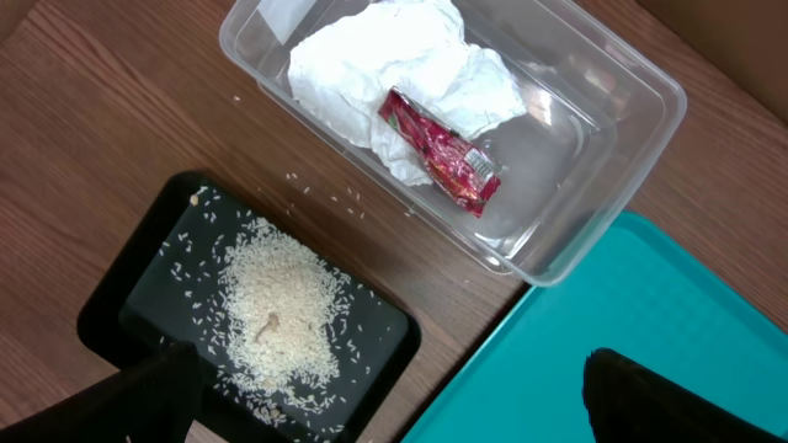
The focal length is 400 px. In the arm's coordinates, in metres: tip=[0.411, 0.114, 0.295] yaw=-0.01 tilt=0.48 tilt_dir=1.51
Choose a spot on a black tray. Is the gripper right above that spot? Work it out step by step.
Black tray: at (138, 313)
Going straight down, the gripper lands at: (386, 264)
Gap right in the image ~ -0.244 m
Gap up in the image ~ -0.052 m
Image right, in the arm's axes = (cos(yaw), sin(yaw)) = (cos(-0.01), sin(-0.01)) = (1.000, -0.010)
Image up, in the arm's axes = (-sin(yaw), cos(yaw)) = (0.010, 1.000)
Move = gap right * image right + gap up * image up = -0.244 * (1.000, -0.010) + (-0.052) * (0.010, 1.000) = (-0.245, -0.050) m
New position = tip + move = (0.411, 0.114) + (-0.245, -0.050) = (0.166, 0.064) m
Distance to move = sqrt((-0.245)**2 + (-0.050)**2) = 0.250 m
Lined up (within 0.02 m)? 0.250 >= 0.02, so no
